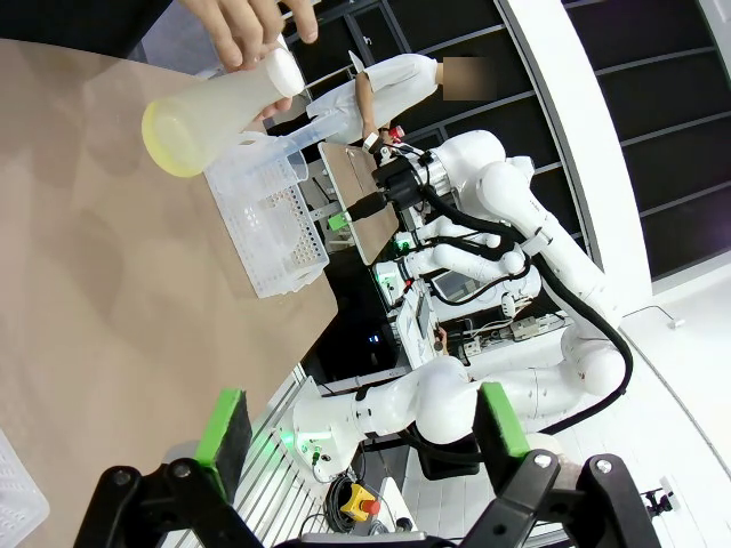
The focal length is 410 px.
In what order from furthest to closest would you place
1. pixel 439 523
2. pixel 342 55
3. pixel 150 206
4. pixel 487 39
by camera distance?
pixel 342 55 > pixel 487 39 > pixel 439 523 > pixel 150 206

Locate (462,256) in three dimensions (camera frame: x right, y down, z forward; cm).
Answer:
(43.0, -11.2, 178.7)

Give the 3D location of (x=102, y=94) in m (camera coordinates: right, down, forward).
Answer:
(-0.360, -0.258, 0.447)

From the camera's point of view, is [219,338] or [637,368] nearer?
[219,338]

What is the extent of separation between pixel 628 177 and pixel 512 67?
1730 mm

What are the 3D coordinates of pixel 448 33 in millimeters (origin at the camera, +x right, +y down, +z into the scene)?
(949, -2805, 4036)

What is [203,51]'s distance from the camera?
8.515ft

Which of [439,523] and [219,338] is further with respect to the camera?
[439,523]

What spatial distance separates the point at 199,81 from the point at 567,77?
4.111 meters

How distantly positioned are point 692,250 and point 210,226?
16.834ft

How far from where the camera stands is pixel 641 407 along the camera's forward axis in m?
2.572

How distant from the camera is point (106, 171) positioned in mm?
437

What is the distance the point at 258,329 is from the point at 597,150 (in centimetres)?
425.4

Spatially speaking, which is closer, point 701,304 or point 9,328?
point 9,328

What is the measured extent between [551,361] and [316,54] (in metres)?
4.300

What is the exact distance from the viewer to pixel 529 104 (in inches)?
156.87

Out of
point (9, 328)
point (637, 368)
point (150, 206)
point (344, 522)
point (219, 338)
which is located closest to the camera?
point (9, 328)

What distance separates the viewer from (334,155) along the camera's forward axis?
6.192 feet

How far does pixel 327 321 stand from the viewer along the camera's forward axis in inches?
36.52

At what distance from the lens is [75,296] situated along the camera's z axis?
1.159 feet

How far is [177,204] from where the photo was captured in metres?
0.561

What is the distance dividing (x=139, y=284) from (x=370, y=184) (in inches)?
78.72

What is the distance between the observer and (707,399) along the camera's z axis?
7.153 ft
